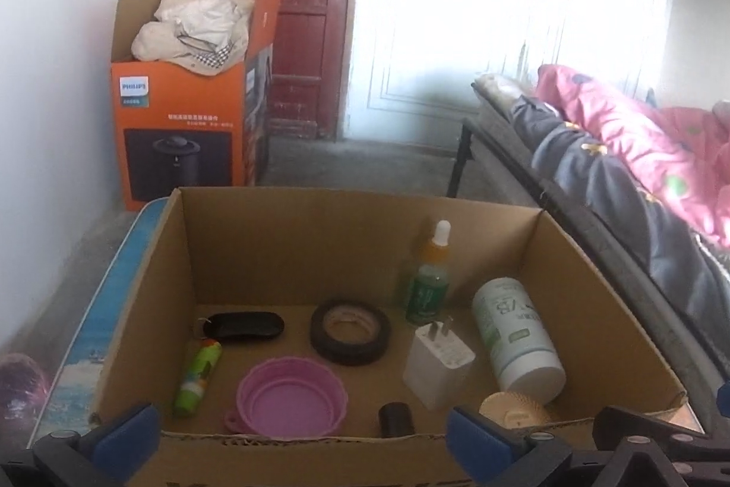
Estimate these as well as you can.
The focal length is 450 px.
Treating the image as a 2D array with row 0 at the bottom, is the pink lid in a lower-numbered row than the black tape roll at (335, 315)? Answer in JSON.
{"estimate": "yes"}

Sweeping a ruler's edge bottom-to-top across the picture, which object does it meet first, the black tape roll or the pink lid? Answer in JSON.
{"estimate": "the pink lid"}

